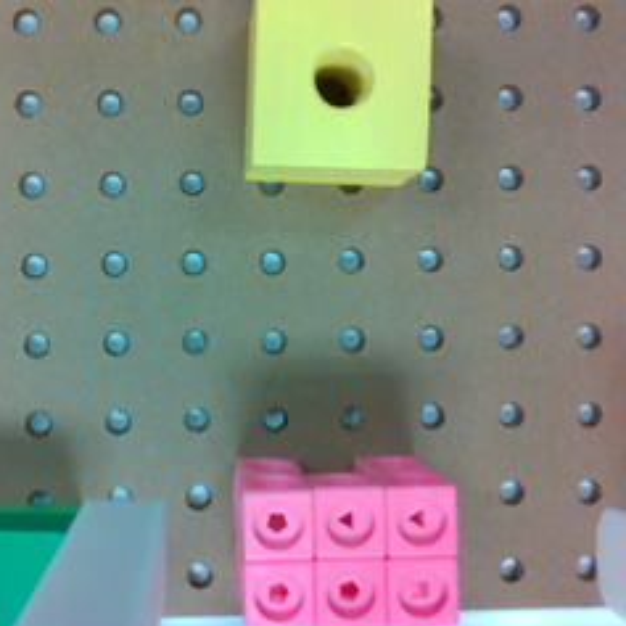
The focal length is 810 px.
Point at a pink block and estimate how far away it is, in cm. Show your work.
Pixel: (421, 585)
Edge pixels: (388, 594), (456, 591)
Size in pixels = sqrt((456 - 388)^2 + (594 - 591)^2) = 68 px
Physical size: about 1.9 cm
Distance = focal length * physical size / size in pixels = 810 * 1.9 / 68 = 22.6 cm
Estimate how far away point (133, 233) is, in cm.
25.7
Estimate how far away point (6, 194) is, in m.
0.256
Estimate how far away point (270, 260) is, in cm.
26.1
